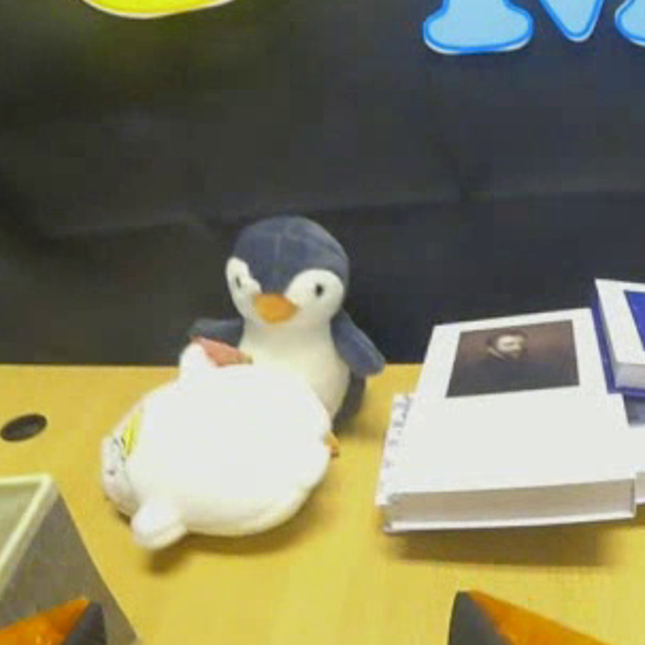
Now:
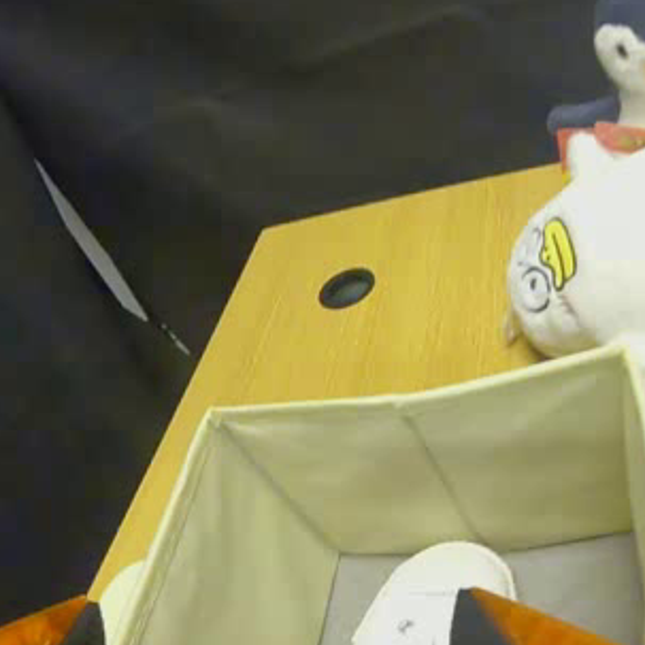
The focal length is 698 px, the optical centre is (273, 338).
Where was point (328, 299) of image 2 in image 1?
[7, 432]
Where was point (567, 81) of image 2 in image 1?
hidden
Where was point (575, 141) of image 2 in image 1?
[191, 349]
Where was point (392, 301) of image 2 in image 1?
[49, 445]
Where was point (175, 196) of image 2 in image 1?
out of view
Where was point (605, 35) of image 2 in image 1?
[232, 266]
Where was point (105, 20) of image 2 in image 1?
out of view
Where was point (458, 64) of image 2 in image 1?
[178, 260]
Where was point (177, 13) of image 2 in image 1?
out of view
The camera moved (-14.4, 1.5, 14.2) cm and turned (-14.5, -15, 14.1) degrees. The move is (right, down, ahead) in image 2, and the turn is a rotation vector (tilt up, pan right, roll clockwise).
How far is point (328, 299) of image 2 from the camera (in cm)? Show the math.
Match in image 1: (7, 432)
Lens distortion: too large to triangulate
Depth by eye ≈ 67.3 cm
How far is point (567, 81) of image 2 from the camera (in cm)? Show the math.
Match in image 1: hidden, so can't triangulate
Depth by eye ≈ 64.1 cm
